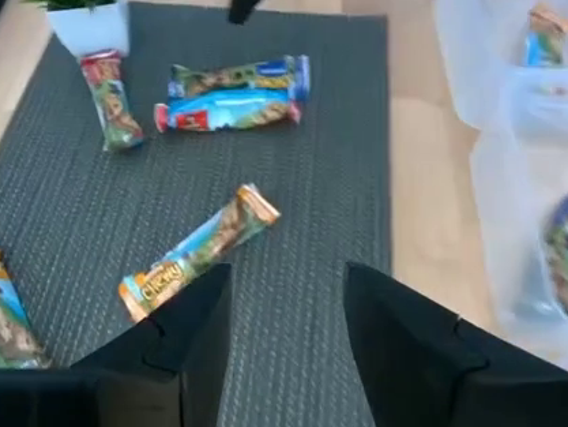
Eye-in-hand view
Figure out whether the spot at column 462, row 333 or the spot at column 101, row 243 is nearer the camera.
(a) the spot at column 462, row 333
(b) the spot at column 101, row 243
(a) the spot at column 462, row 333

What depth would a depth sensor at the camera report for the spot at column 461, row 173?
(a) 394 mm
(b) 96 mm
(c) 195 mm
(a) 394 mm

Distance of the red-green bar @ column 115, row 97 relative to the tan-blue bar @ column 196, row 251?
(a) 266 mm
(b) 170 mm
(b) 170 mm

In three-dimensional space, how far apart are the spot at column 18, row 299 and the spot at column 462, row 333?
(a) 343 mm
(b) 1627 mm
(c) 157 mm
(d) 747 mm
(a) 343 mm

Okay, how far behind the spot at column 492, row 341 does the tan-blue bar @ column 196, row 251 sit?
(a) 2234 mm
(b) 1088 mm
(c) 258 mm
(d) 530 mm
(c) 258 mm

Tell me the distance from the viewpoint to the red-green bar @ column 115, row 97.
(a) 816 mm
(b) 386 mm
(b) 386 mm

